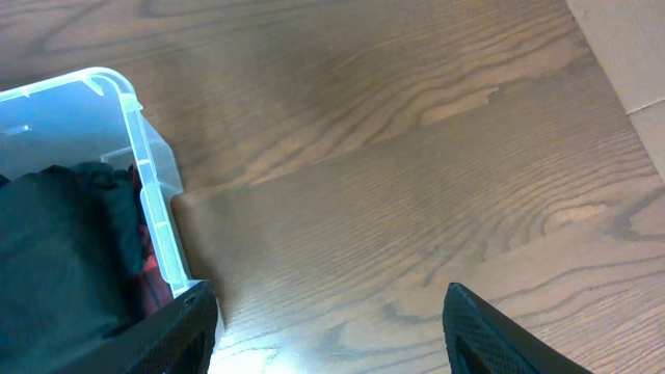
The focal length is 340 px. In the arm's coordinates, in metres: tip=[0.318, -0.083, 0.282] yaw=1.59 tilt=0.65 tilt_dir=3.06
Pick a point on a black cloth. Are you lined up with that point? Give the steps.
Black cloth: pixel (65, 311)
Spot straight below the gripper: (310, 272)
Offset right in the image ~ -0.188 m
Offset up in the image ~ -0.025 m
Image right, in the arm's axes = (cos(yaw), sin(yaw)) = (cos(1.59), sin(1.59)) = (-0.019, 1.000)
Image up, in the arm's axes = (-sin(yaw), cos(yaw)) = (-1.000, -0.019)
Move = offset right * image right + offset up * image up = -0.188 * (-0.019, 1.000) + (-0.025) * (-1.000, -0.019) = (0.029, -0.188) m
New position = tip + move = (0.318, -0.083) + (0.029, -0.188) = (0.347, -0.271) m
Length of the move = sqrt(0.029**2 + (-0.188)**2) = 0.190 m
Lined up (within 0.02 m)? 0.190 >= 0.02, so no
